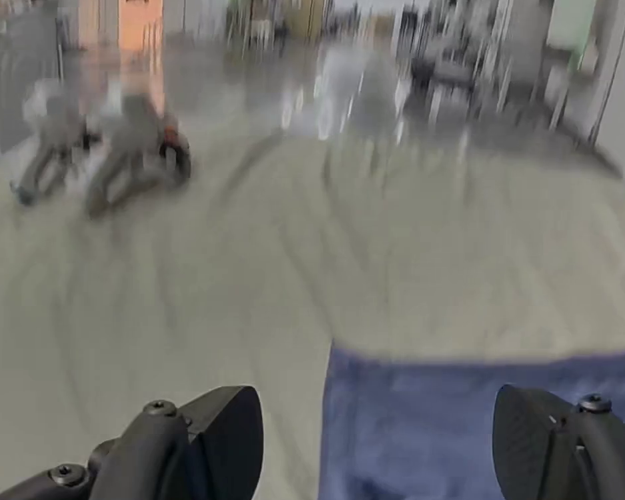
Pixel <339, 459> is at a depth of 0.27 metres.
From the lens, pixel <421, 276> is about 0.46 metres away.
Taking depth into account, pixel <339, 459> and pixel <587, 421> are 0.24 metres apart.
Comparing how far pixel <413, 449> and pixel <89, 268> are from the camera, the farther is pixel <89, 268>.
